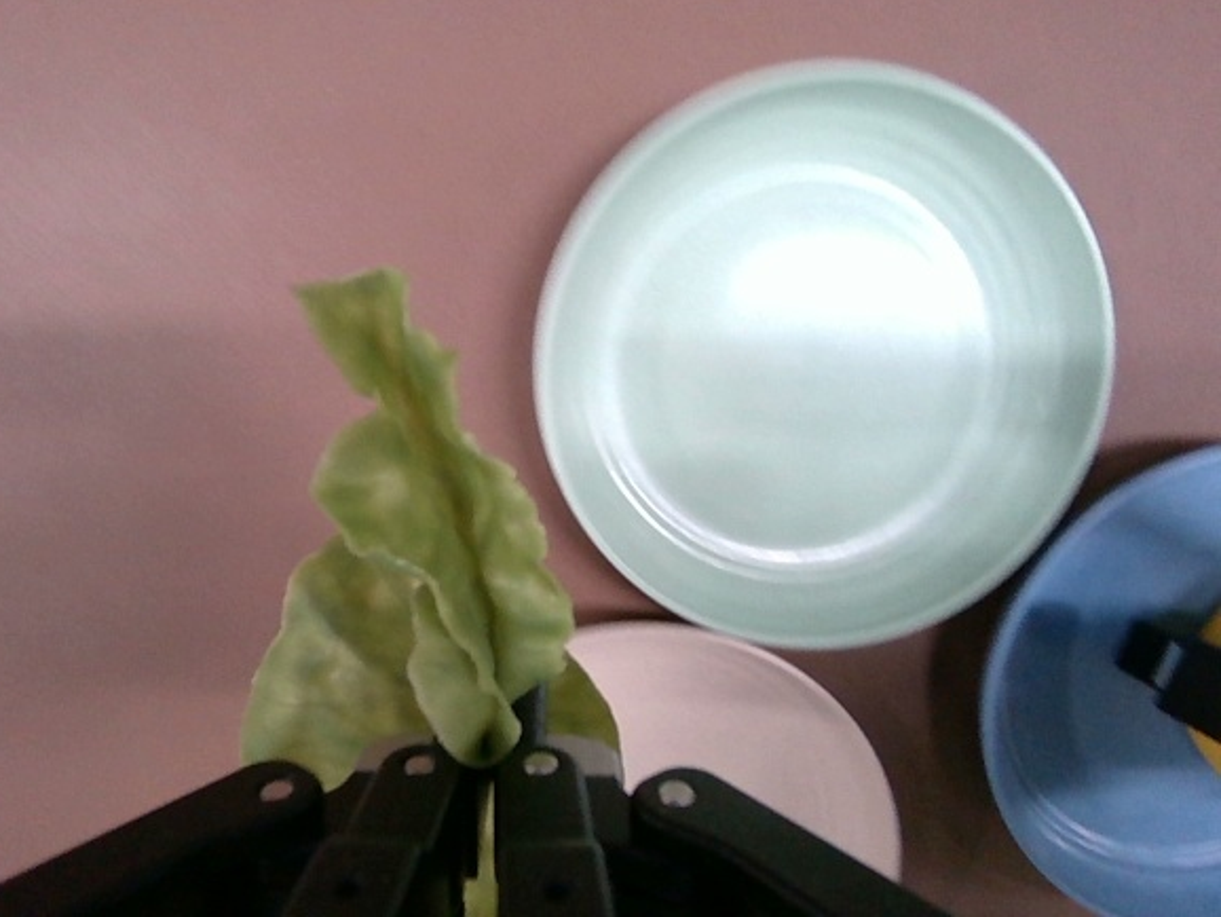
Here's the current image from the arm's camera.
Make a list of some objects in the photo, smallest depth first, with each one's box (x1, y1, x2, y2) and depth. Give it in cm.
- light green plate: [534, 61, 1113, 647], 29.8 cm
- blue bowl: [982, 446, 1221, 917], 32.7 cm

